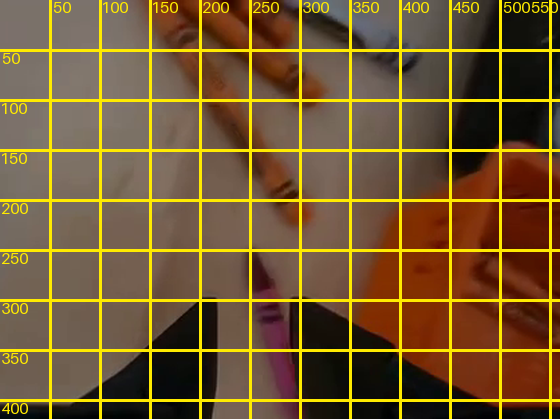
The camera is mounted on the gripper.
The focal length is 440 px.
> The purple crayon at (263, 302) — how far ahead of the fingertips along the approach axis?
37 millimeters
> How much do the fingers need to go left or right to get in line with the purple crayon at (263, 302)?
Right 4 millimeters
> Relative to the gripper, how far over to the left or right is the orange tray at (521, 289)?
Right 109 millimeters
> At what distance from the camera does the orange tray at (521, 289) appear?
171 millimeters
